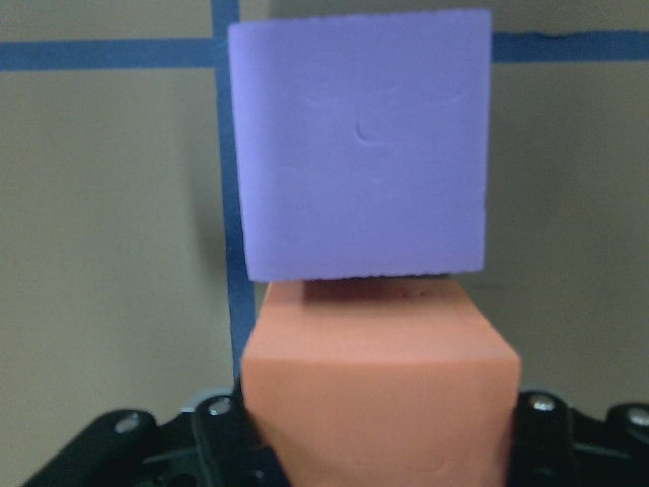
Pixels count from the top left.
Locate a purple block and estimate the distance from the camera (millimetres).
(357, 141), 103mm

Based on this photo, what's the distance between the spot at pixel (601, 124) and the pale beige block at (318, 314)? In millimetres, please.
I don't see any pale beige block in this image.

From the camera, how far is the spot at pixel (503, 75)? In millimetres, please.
By my estimate, the spot at pixel (503, 75) is 167mm from the camera.

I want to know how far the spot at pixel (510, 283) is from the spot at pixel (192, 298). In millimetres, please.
distance from the spot at pixel (510, 283) to the spot at pixel (192, 298) is roughly 125mm

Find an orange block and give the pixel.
(378, 373)

